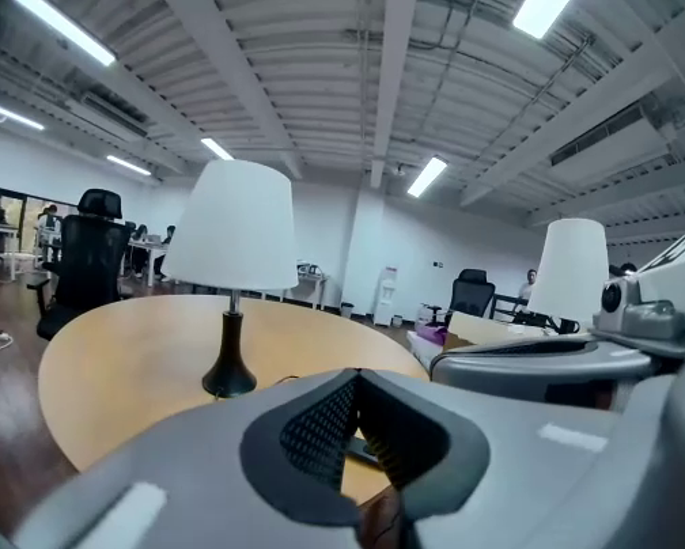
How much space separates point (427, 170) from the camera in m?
2.349

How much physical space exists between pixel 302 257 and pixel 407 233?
2.240 m

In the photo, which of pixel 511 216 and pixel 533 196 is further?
pixel 511 216

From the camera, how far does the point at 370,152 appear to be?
3253 millimetres

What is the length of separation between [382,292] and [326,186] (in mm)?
2494

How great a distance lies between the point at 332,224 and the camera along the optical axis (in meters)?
4.192

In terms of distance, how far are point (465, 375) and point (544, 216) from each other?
211.56 inches

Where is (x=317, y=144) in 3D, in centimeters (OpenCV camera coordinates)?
(-47.2, -231.1, 327.1)

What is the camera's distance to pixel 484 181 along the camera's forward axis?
285.9 centimetres

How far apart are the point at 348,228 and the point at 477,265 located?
115.46 inches

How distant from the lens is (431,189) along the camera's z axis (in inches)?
154.87

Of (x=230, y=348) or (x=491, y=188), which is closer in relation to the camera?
(x=230, y=348)

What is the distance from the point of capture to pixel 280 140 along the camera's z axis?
9.451 feet

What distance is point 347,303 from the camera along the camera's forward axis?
4.020 metres

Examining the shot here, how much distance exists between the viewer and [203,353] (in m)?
0.400

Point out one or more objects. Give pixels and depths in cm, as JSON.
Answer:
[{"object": "lamp", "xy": [234, 227], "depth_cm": 23.3}]

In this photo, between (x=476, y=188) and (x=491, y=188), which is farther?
(x=476, y=188)

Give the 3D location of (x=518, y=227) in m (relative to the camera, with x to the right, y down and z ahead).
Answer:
(4.089, -1.077, 3.762)
